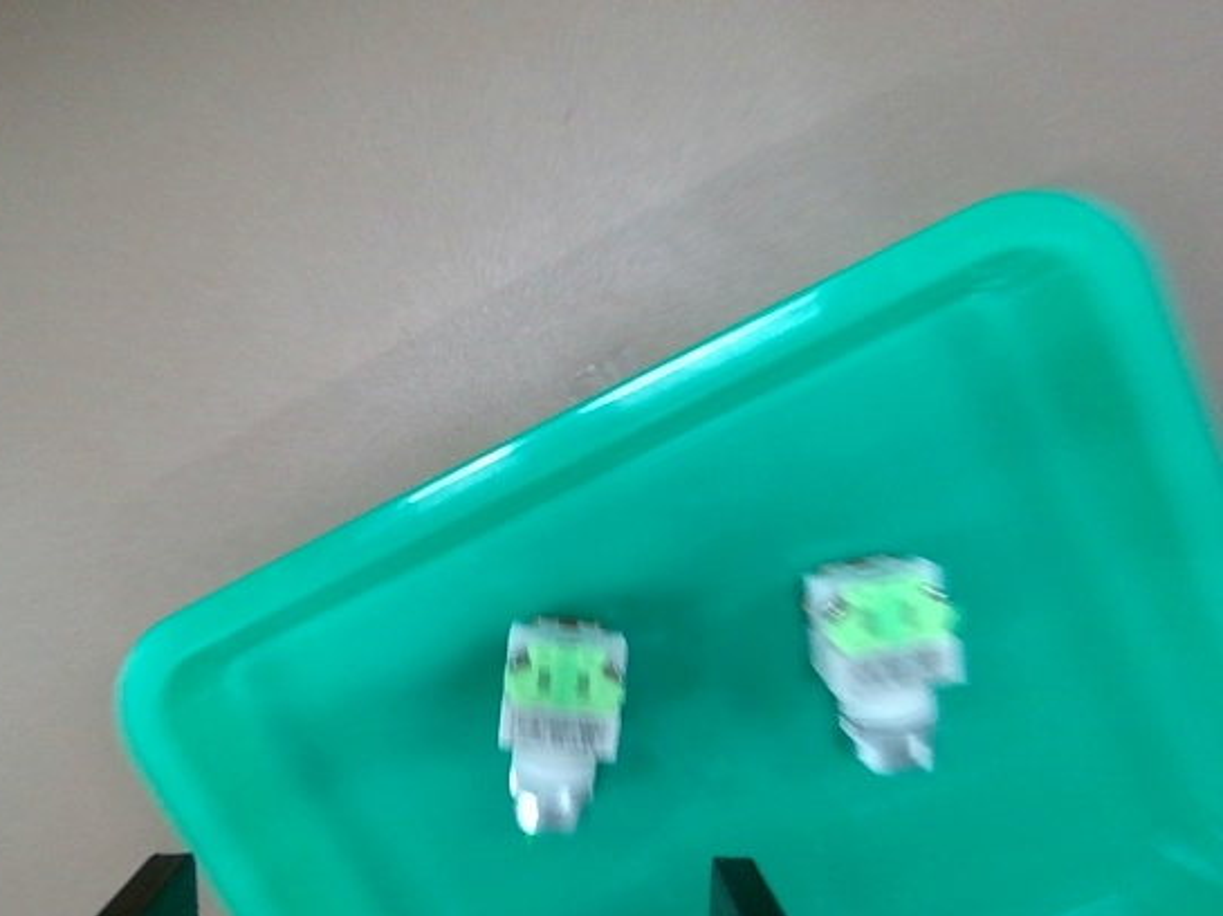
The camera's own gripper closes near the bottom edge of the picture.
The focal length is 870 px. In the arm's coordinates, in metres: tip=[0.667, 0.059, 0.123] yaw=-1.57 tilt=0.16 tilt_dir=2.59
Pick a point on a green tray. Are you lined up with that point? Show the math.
Green tray: at (977, 402)
Going straight down, the gripper lands at: (508, 670)
Gap right in the image ~ 0.144 m
Gap up in the image ~ 0.079 m
Image right, in the arm's axes = (cos(yaw), sin(yaw)) = (cos(-1.57), sin(-1.57)) = (0.001, -1.000)
Image up, in the arm's axes = (-sin(yaw), cos(yaw)) = (1.000, 0.001)
Move = gap right * image right + gap up * image up = 0.144 * (0.001, -1.000) + 0.079 * (1.000, 0.001) = (0.079, -0.144) m
Goal = tip + move = (0.667, 0.059) + (0.079, -0.144) = (0.746, -0.085) m
Distance to move = sqrt(0.079**2 + (-0.144)**2) = 0.164 m
Lined up (within 0.02 m)? 0.164 >= 0.02, so no
